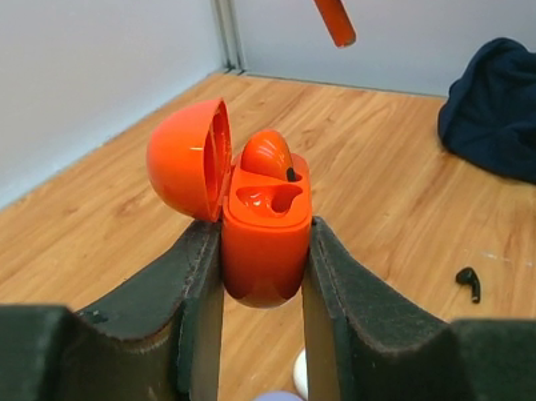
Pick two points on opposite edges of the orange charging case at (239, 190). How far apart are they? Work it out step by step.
True size ≈ 4.7 cm
Edges: (182, 110), (301, 275)
Apparent size = √((301 − 182)² + (275 − 110)²) = 203 px
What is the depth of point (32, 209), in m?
0.619
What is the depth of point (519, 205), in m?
0.500
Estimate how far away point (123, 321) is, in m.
0.072
